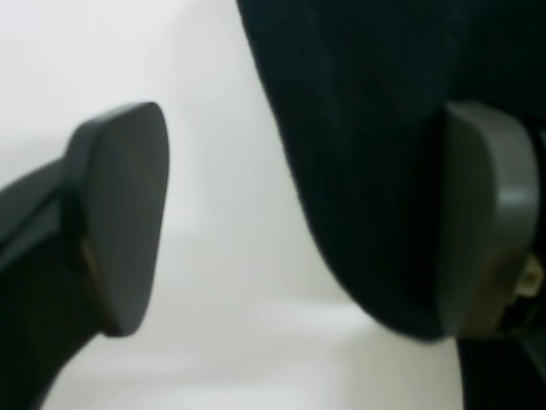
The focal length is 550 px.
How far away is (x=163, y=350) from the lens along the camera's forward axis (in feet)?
0.728

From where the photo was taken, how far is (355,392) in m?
0.186

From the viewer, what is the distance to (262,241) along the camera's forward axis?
0.181m

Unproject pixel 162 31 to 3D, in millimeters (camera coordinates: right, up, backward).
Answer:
(-34, 55, -172)

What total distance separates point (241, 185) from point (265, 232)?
1.7 cm

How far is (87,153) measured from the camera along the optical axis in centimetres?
8.8

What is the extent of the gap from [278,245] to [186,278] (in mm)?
43

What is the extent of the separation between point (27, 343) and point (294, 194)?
99 mm

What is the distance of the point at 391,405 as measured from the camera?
181 mm

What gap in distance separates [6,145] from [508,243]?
0.676ft

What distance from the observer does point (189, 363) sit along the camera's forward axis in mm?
217

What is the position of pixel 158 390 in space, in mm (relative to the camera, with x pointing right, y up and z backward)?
(-46, -75, -231)

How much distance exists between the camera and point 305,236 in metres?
0.172

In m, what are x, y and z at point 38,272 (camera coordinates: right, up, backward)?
(-0.033, -0.009, -0.081)

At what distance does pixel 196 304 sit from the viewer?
0.205 m

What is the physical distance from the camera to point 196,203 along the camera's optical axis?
18.9 cm
